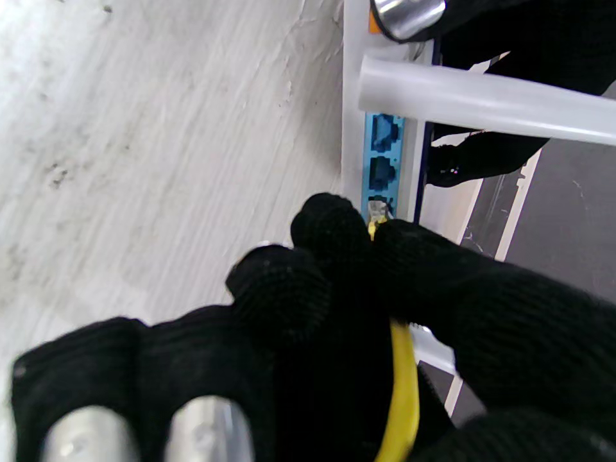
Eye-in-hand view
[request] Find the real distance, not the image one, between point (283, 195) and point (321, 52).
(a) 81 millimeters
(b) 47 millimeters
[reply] a
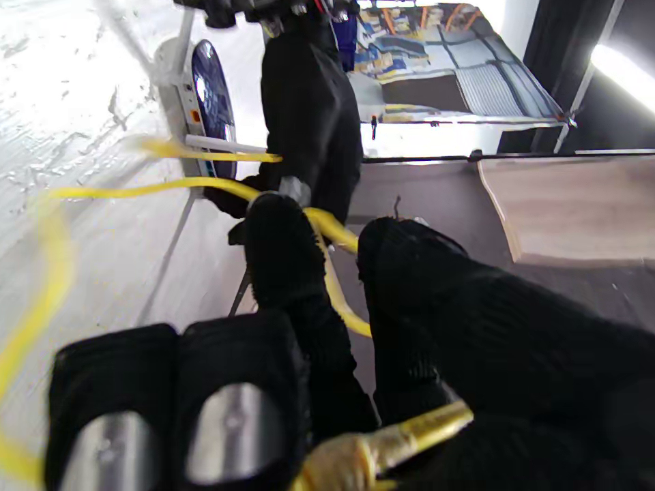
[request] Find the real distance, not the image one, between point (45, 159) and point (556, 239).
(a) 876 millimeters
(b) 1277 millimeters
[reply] a
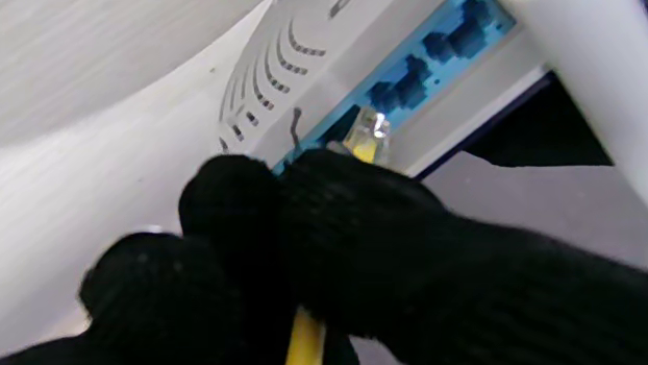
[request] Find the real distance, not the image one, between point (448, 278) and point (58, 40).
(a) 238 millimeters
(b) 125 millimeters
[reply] b
